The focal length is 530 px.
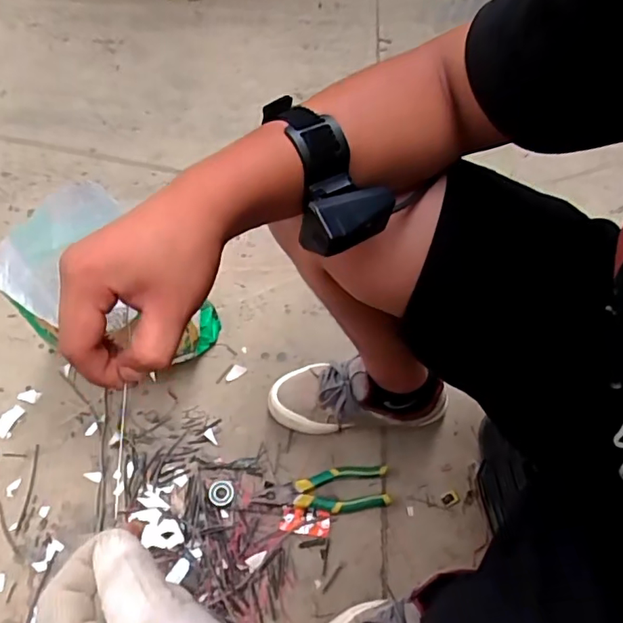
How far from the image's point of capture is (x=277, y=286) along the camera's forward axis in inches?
36.23

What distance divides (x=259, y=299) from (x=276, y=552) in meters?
0.401

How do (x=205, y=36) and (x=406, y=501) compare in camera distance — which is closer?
(x=406, y=501)

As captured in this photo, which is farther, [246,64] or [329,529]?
[246,64]

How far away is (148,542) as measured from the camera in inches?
28.82

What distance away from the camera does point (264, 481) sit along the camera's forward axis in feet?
2.554

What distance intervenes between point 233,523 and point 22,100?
1.028m

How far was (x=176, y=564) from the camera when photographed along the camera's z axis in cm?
72.2

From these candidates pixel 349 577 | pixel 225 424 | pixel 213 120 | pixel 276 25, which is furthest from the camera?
pixel 276 25

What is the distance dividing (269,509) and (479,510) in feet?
0.984

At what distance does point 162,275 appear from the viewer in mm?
294

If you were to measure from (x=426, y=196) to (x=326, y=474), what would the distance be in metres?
0.482

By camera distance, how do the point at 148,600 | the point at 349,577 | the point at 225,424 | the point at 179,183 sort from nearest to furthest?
the point at 148,600, the point at 179,183, the point at 349,577, the point at 225,424

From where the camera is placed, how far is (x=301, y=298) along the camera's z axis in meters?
0.920

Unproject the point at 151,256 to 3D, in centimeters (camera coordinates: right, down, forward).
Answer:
(-8.9, -3.1, 29.3)

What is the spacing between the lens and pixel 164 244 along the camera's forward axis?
0.979 feet

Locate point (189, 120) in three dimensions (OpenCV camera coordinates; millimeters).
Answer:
(-270, -424, 1175)

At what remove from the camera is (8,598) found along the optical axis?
0.715 metres

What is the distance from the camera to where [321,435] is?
0.809 meters

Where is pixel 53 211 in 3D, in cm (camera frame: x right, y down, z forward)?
(-35.2, -13.7, 72.2)

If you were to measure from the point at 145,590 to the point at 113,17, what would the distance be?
4.870ft

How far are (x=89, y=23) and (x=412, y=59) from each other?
126.8 centimetres

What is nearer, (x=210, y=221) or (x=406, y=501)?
(x=210, y=221)
